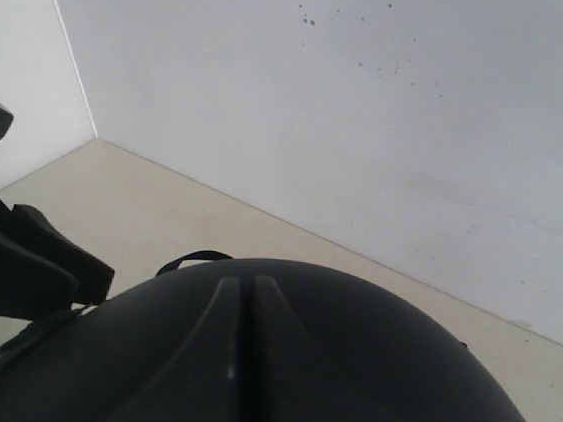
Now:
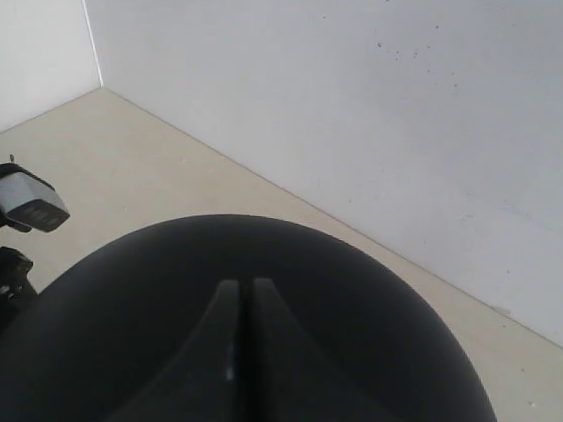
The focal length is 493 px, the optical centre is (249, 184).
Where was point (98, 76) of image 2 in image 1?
[92, 128]
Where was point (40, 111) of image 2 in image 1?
[36, 167]
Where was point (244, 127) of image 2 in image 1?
[238, 162]
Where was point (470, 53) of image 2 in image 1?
[451, 61]
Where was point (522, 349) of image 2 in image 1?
[548, 363]
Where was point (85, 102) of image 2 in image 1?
[81, 155]
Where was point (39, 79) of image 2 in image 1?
[33, 136]
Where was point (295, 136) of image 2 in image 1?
[289, 165]
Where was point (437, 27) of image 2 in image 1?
[415, 40]
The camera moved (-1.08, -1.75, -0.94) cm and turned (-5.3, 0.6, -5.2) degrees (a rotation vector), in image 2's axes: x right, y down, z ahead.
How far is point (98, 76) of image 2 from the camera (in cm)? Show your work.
Match in image 1: (92, 128)
Lens distortion: small
With the camera's turn undone = (92, 128) rotated by (5.3, -0.6, 5.2) degrees = (92, 66)
Shift in y = 66 - 76 = -10 px
Pixels from centre = 66 - 184 = -118 px
Depth = (focal length · move down - pixels from centre · move ahead) / shift = (493 · (-1.75) - (-118) · (-0.94)) / (-10) = (-862.75 - 110.92) / (-10) = -973.67 / (-10) = 97.4 cm
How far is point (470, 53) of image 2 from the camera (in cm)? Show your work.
Match in image 1: (451, 61)
Lens distortion: small
With the camera's turn undone = (451, 61) rotated by (5.3, -0.6, 5.2) degrees = (463, 31)
Shift in y = 31 - 53 = -22 px
Pixels from centre = 31 - 184 = -153 px
Depth = (focal length · move down - pixels from centre · move ahead) / shift = (493 · (-1.75) - (-153) · (-0.94)) / (-22) = (-862.75 - 143.82) / (-22) = -1006.57 / (-22) = 45.8 cm
